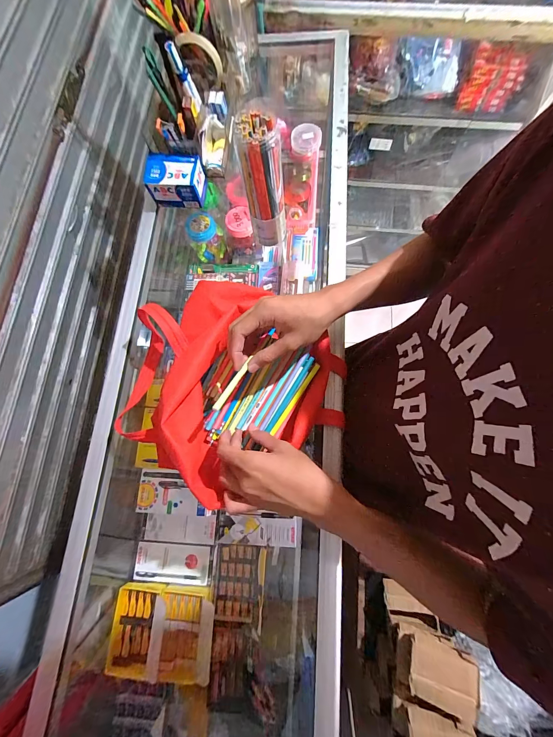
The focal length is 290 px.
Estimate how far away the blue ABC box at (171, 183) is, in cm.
51.6
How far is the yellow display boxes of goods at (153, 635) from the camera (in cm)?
52.0
